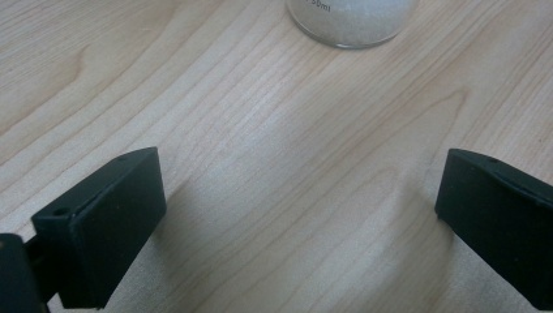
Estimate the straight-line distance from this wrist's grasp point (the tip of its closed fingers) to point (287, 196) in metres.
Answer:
0.029

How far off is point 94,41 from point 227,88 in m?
0.059

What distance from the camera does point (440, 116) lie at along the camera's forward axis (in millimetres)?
97

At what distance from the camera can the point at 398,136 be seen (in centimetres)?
9.3

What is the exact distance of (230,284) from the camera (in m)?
0.075

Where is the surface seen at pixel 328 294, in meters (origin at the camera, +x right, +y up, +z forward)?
(0.014, -0.036, 0.074)

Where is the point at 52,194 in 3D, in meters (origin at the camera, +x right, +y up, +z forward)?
(-0.067, -0.012, 0.084)

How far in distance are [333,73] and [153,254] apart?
0.084 metres

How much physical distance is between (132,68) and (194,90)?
27mm

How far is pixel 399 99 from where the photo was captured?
9.9cm

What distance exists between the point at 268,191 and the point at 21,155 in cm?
8.0

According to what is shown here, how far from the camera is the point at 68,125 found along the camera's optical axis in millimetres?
94

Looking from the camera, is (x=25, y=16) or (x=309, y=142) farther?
(x=25, y=16)

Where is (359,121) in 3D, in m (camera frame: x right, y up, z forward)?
(0.028, 0.012, 0.096)

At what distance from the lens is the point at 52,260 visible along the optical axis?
4.6 centimetres

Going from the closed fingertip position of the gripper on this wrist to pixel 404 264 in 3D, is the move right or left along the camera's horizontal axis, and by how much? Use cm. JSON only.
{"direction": "right", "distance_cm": 2.5}

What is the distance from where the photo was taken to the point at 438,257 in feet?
0.255

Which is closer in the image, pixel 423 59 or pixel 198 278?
pixel 198 278

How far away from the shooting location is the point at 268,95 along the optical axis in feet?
0.327

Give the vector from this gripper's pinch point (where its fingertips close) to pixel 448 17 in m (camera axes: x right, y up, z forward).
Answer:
(0.061, 0.064, 0.004)

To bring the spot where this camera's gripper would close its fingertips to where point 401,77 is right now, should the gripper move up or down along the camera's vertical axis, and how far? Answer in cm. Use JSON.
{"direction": "up", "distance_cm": 3.6}

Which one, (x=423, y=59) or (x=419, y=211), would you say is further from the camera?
(x=423, y=59)

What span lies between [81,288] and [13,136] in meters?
0.075

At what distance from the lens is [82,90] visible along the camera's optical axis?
0.101 m

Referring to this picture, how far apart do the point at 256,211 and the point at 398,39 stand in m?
0.088
